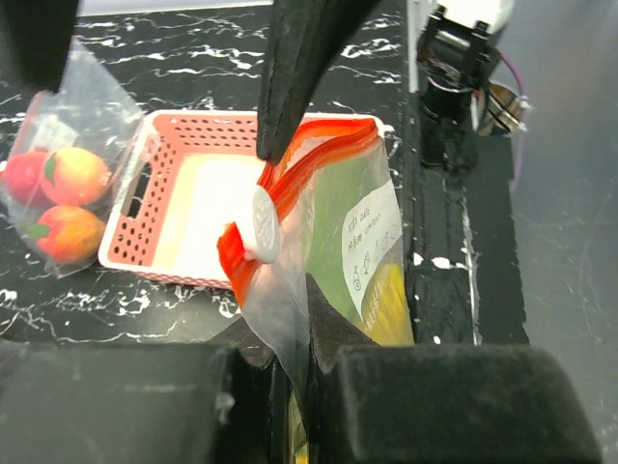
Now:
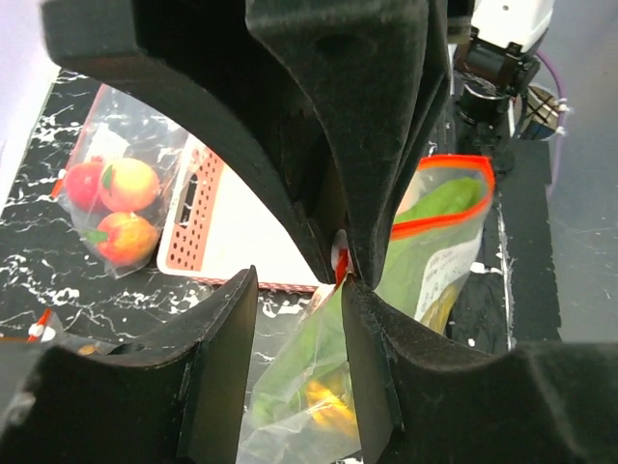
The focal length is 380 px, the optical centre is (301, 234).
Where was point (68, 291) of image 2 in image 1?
[4, 293]
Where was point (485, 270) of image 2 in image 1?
[450, 265]
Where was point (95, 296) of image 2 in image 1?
[35, 298]
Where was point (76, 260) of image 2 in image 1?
[16, 259]
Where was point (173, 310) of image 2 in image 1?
[122, 312]
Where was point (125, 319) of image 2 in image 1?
[67, 322]
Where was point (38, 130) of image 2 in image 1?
out of view
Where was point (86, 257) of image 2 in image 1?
[27, 256]
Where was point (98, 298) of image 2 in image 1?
[39, 300]
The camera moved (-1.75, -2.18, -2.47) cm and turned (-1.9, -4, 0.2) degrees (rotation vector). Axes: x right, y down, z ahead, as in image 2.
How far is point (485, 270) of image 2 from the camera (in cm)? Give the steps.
Same point in image 1: (450, 265)
Lens distortion: small
With the camera's turn undone = (450, 265) rotated by (1.9, 4, -0.2) degrees = (481, 253)
Disparity in y = 253 − 270 = -17 px
Pixels from centre = 253 − 234 = 19 px
Depth = (focal length × move down − pixels from centre × move ahead) / disparity = (380 × (-2.18) − 19 × (-2.47)) / (-17) = (-828.4 − (-46.93)) / (-17) = -781.47 / (-17) = 46.0 cm
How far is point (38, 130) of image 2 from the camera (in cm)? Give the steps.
Same point in image 1: out of view, so can't triangulate
Estimated depth ≈ 68.6 cm
